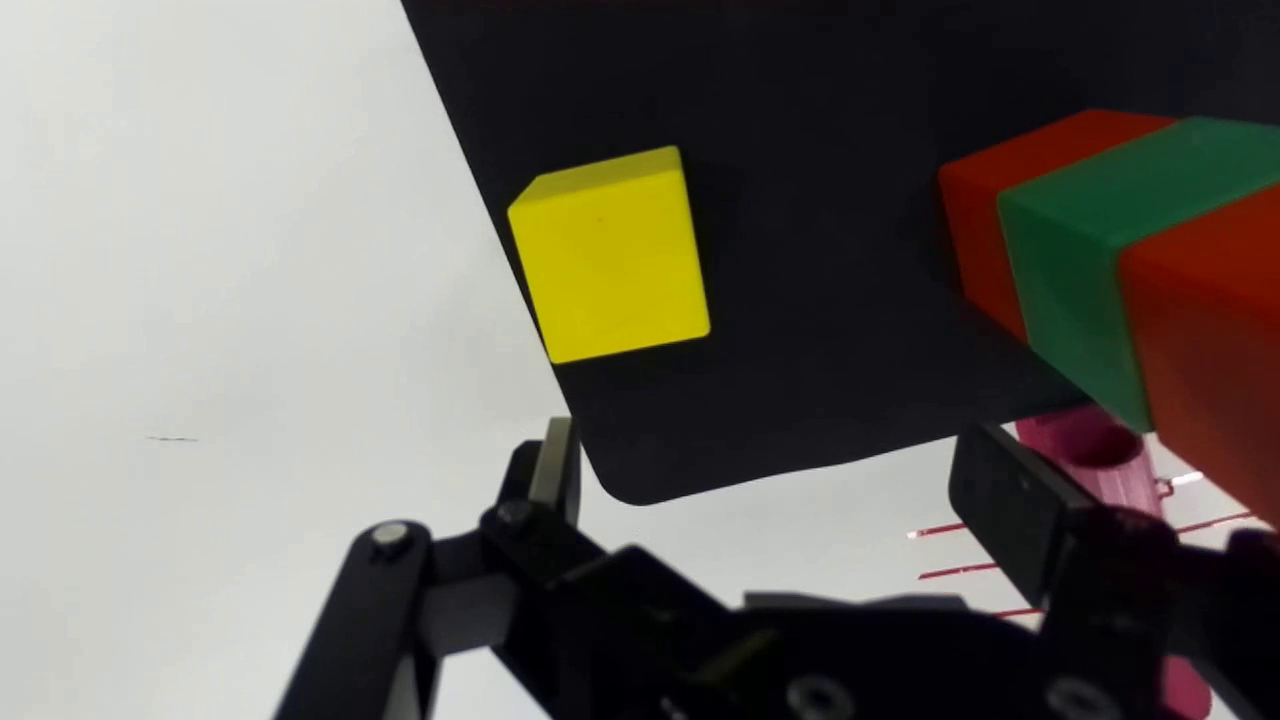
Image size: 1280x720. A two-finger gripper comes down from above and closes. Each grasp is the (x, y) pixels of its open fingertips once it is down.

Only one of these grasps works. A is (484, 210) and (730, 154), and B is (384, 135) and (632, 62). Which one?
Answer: A

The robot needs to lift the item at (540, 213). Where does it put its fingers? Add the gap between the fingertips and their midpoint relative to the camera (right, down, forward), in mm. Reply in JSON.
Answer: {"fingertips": [[512, 266], [730, 221]], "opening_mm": 72, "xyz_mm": [-7, -38, 235]}

